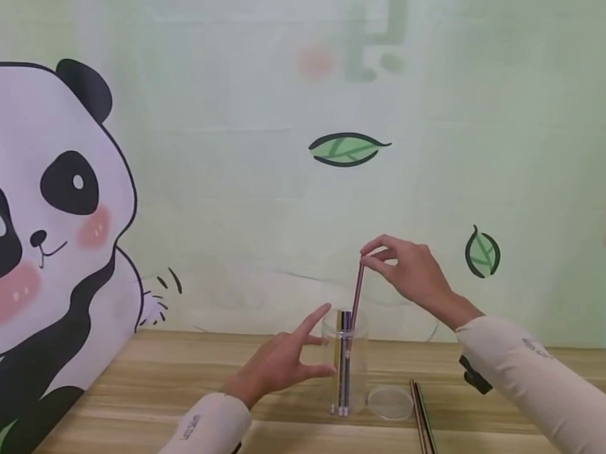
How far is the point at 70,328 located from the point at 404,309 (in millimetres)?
610

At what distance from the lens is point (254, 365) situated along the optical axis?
0.587 meters

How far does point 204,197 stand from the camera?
2.613 ft

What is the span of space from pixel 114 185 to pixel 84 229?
0.105m

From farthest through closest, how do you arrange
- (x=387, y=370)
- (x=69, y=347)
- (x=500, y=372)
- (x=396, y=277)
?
(x=387, y=370) > (x=69, y=347) > (x=396, y=277) > (x=500, y=372)

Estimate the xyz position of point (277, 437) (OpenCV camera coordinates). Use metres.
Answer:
(-0.037, 0.352, 0.652)

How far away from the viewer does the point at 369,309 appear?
0.896m

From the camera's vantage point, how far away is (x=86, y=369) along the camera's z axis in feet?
2.478

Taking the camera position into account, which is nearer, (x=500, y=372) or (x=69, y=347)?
(x=500, y=372)

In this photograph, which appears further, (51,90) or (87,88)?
(87,88)

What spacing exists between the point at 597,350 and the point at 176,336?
88.2cm

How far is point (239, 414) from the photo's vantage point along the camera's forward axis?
1.673 feet

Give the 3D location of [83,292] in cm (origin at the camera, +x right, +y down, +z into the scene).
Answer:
(-37.0, 12.3, 72.7)

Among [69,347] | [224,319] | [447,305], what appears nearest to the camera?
[447,305]

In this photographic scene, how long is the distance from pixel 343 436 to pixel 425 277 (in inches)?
12.72

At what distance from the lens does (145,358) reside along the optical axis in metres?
0.858

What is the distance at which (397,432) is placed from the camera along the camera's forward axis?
2.165 feet

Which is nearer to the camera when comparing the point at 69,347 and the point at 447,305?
the point at 447,305

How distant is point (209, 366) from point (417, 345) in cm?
42.2

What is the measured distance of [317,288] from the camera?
869 mm

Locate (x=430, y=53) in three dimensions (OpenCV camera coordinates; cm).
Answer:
(20.6, -31.4, 66.0)

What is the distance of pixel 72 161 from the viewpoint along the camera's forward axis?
64.5cm

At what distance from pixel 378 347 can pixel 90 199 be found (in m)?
0.631
